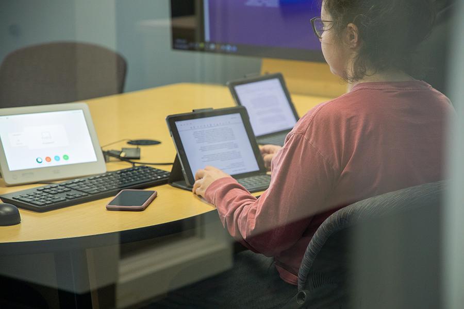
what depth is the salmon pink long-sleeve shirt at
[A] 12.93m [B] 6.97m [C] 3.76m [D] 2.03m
D

